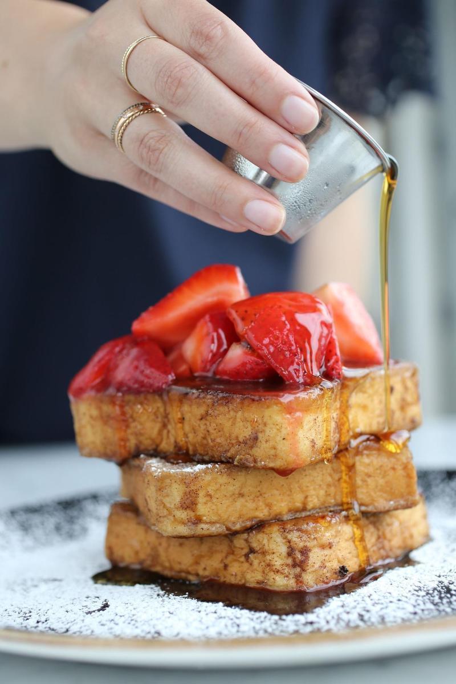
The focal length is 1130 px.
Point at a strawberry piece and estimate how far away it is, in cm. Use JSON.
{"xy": [191, 304], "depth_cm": 38.2}
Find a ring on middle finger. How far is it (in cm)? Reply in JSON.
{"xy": [130, 117], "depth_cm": 36.2}
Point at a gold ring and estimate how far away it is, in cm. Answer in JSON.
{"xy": [127, 55], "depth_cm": 35.3}
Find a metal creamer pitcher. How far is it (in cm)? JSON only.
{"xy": [325, 171], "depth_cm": 34.1}
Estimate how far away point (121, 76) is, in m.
0.360
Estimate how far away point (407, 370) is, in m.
0.385
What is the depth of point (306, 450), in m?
0.337
